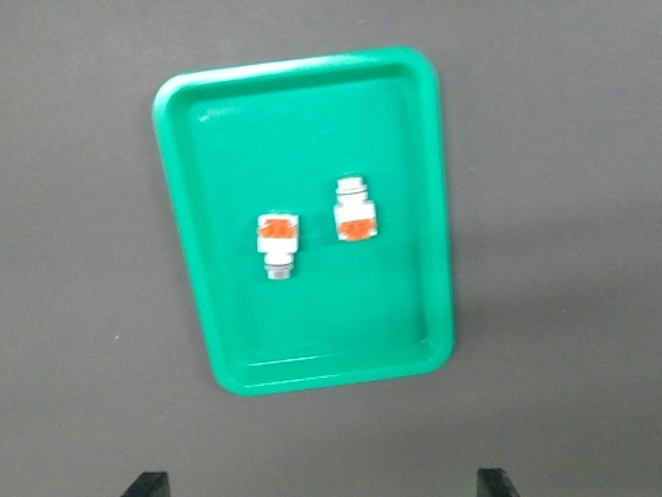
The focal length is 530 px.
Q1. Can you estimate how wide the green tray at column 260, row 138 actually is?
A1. Looks like 26.5 cm.

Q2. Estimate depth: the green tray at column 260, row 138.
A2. About 52.0 cm from the camera.

